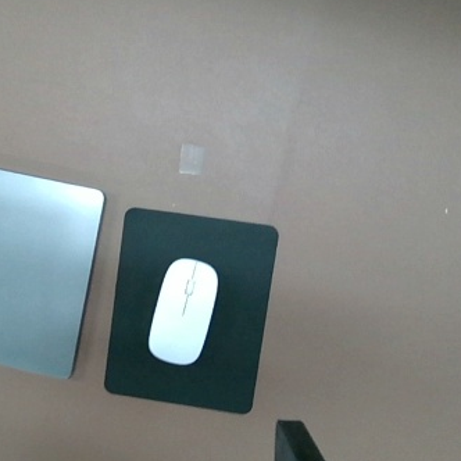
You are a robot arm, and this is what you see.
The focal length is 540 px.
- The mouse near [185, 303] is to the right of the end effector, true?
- Yes.
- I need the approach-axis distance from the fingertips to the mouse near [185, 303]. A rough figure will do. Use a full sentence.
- The along-axis distance from the fingertips to the mouse near [185, 303] works out to 40cm.
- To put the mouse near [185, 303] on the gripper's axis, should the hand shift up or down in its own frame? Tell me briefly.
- Shift down.
